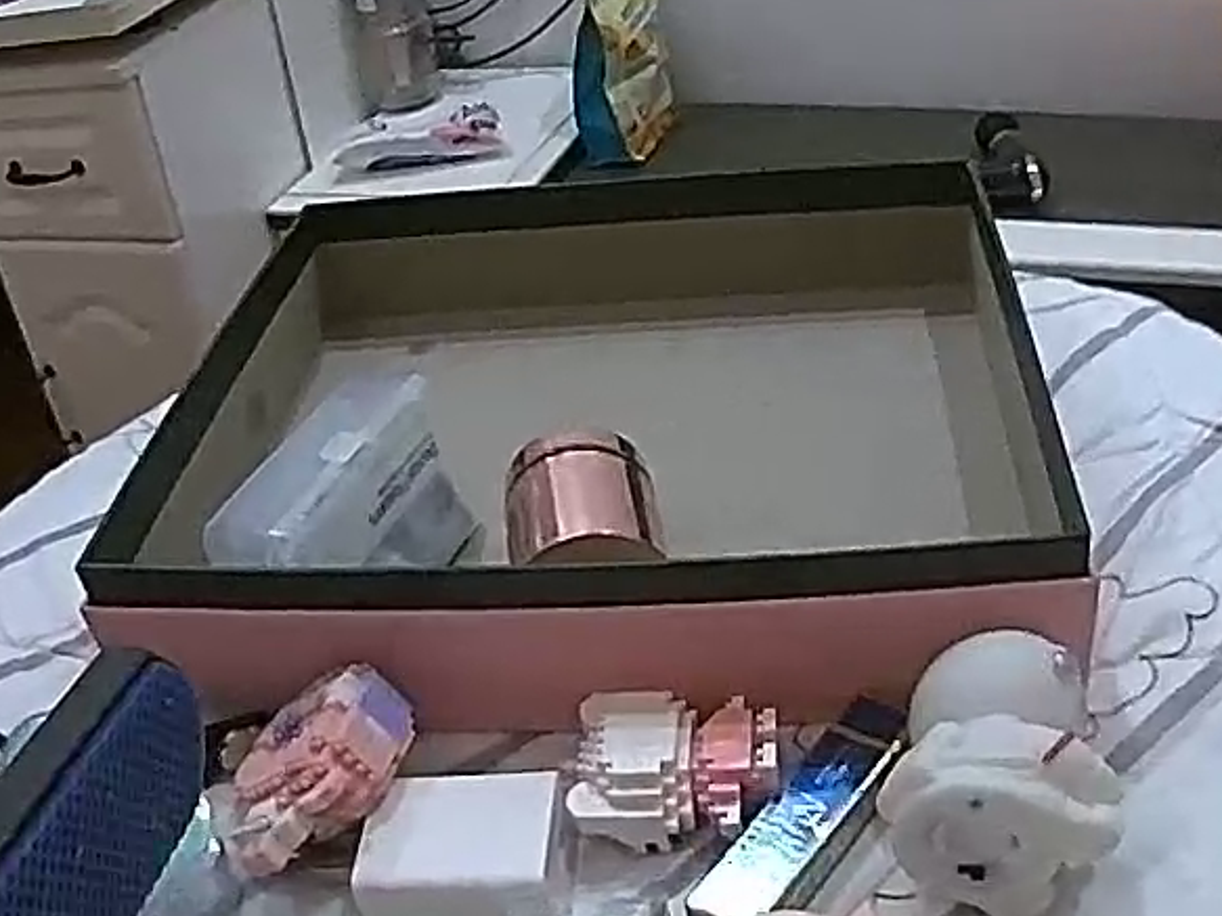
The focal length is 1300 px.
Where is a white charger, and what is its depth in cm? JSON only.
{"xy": [455, 845], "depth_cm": 29.0}
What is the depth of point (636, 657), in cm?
33.0
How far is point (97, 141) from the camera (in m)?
1.176
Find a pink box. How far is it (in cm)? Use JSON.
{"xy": [592, 636], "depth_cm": 32.7}
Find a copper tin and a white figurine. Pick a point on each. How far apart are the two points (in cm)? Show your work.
Copper tin: pixel (581, 499), depth: about 36.5 cm
White figurine: pixel (1000, 782), depth: about 26.4 cm
Difference in the image plane: about 11.2 cm
Depth difference = 36.5 - 26.4 = 10.1 cm
Straight-line distance = sqrt(difference in the image plane^2 + depth difference^2) = sqrt(11.2^2 + 10.1^2) = 15.1 cm
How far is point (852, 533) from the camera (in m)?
0.401
